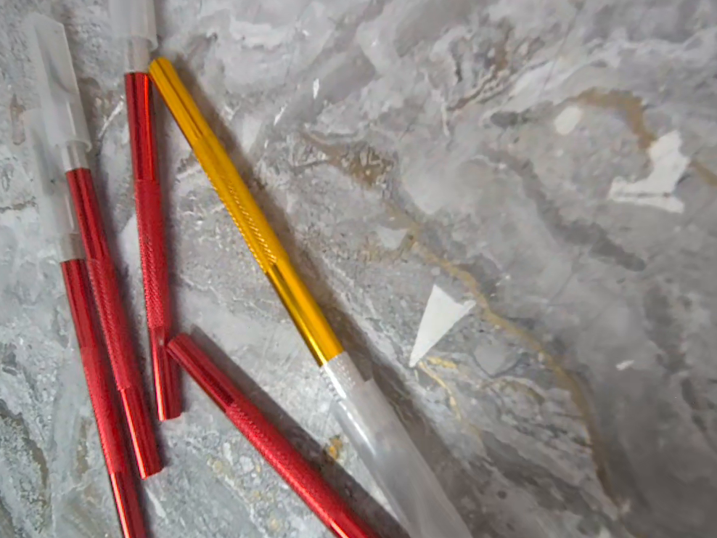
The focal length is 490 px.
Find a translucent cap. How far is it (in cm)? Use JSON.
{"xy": [59, 96], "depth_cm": 15.9}
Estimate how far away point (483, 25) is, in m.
0.103
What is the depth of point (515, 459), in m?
0.108
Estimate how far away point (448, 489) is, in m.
0.116
